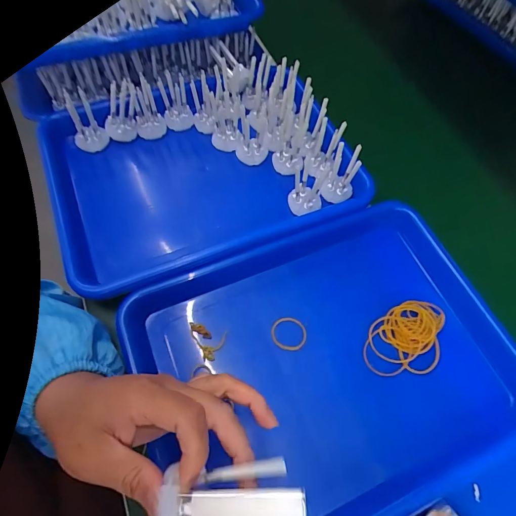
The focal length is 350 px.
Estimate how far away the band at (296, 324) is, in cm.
33.8
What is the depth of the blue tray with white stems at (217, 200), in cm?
40.7
